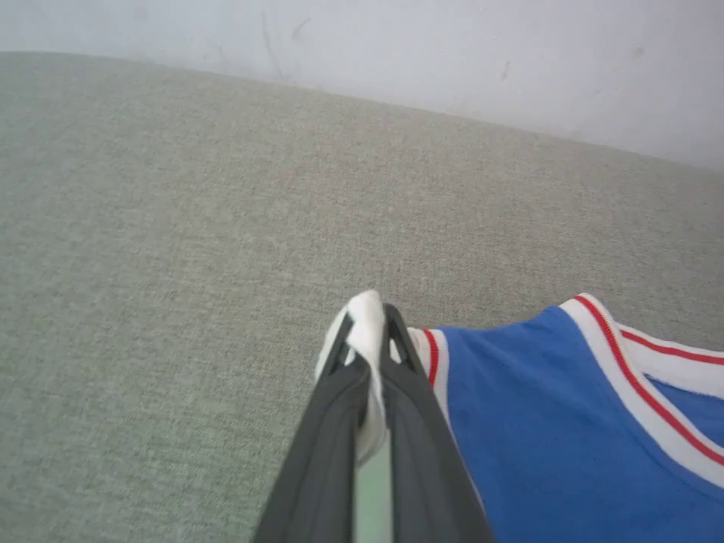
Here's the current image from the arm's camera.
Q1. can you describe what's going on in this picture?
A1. a dark two-fingered gripper is reaching in from the bottom and has hold of some white fabric. next to it is a blue garment with white and red trim, lying on a grey-green, fabric-like surface. there's a pale wall along the top.

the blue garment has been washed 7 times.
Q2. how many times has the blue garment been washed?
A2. it's been washed 7 times.

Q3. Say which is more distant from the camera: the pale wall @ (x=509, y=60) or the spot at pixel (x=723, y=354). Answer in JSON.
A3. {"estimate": "pale wall @ (x=509, y=60)"}

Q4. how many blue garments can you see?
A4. there's one blue garment.

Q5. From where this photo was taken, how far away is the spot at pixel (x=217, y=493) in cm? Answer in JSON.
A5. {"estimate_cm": 13.8}

